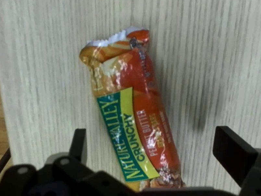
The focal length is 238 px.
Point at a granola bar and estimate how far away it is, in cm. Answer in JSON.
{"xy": [133, 122], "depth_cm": 15.5}
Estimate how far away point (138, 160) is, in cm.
16.2
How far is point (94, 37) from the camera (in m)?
0.163
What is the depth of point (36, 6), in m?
0.160
